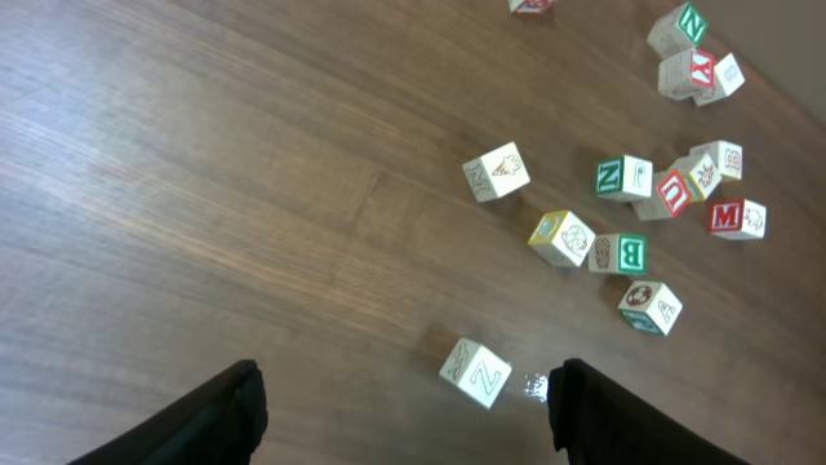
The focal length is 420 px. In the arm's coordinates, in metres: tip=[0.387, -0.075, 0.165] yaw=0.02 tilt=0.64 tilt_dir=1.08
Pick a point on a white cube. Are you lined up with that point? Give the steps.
White cube: pixel (474, 370)
Going straight down, the gripper lands at: (312, 311)
Offset right in the image ≈ 0.098 m
Offset up in the image ≈ -0.036 m
Image right, in the arm's axes = (cos(yaw), sin(yaw)) = (cos(0.02), sin(0.02)) = (1.000, 0.020)
Image up, in the arm's axes = (-sin(yaw), cos(yaw)) = (-0.020, 1.000)
Move = offset right * image right + offset up * image up = 0.098 * (1.000, 0.020) + (-0.036) * (-0.020, 1.000) = (0.099, -0.034) m
Goal = tip + move = (0.387, -0.075) + (0.099, -0.034) = (0.486, -0.109) m
Distance to move = sqrt(0.099^2 + (-0.034)^2) = 0.105 m
Lined up (within 0.02 m)? 0.105 >= 0.02, so no
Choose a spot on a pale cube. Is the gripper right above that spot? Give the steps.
Pale cube: pixel (649, 308)
Going straight down, the gripper lands at: (312, 311)
Offset right in the image ≈ 0.250 m
Offset up in the image ≈ 0.000 m
Image right, in the arm's axes = (cos(yaw), sin(yaw)) = (cos(0.02), sin(0.02)) = (1.000, 0.020)
Image up, in the arm's axes = (-sin(yaw), cos(yaw)) = (-0.020, 1.000)
Move = offset right * image right + offset up * image up = 0.250 * (1.000, 0.020) + 0.000 * (-0.020, 1.000) = (0.250, 0.005) m
Goal = tip + move = (0.387, -0.075) + (0.250, 0.005) = (0.637, -0.070) m
Distance to move = sqrt(0.250^2 + 0.005^2) = 0.250 m
Lined up (within 0.02 m)? 0.250 >= 0.02, so no
